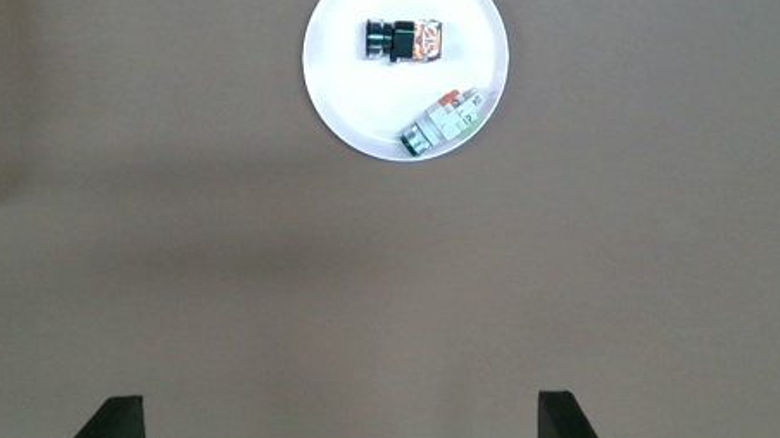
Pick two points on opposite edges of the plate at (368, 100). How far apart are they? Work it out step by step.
Physical size ≈ 18.5 cm
Edge pixels: (302, 57), (508, 57)
Size in the image = 508 − 302 = 206 px
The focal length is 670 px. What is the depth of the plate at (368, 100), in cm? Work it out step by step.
Distance = focal length × physical size / size in the image = 670 × 18.5 / 206 = 60.2 cm
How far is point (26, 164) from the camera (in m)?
0.628
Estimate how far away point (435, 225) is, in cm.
64.4
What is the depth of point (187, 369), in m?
0.669
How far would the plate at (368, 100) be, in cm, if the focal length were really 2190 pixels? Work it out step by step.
Distance = focal length × physical size / size in the image = 2190 × 18.5 / 206 = 196.7 cm
